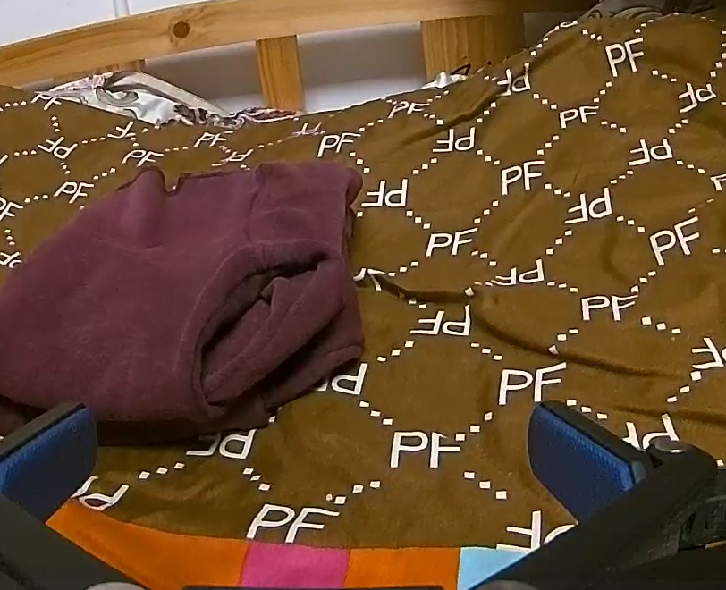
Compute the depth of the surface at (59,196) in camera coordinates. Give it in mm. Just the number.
560
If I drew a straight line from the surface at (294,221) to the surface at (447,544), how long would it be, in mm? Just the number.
209
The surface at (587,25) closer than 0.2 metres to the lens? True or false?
False.
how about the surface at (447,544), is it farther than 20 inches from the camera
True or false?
False.
